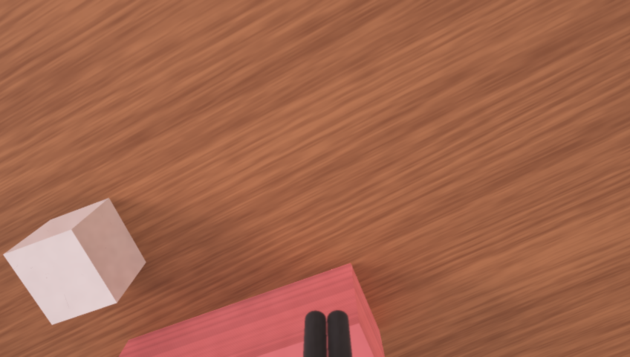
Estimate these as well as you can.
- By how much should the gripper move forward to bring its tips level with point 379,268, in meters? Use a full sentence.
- Counting only the direction the gripper points, point 379,268 is ahead of the jaw tips by 0.074 meters.
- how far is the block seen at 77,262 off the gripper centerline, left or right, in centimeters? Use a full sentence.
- Seen from the wrist camera, the block seen at 77,262 is offset from the fingertips by 9.3 centimeters to the left.
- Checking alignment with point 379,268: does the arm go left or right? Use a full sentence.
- Compared with the jaws, point 379,268 is off to the right.
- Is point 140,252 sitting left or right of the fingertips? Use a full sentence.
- The lateral correction needed for point 140,252 is to the left.
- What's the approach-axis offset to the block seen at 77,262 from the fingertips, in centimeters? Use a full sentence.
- The forward offset of the block seen at 77,262 from the gripper's fingertips along the approach axis is 4.2 centimeters.
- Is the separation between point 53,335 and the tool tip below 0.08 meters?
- no
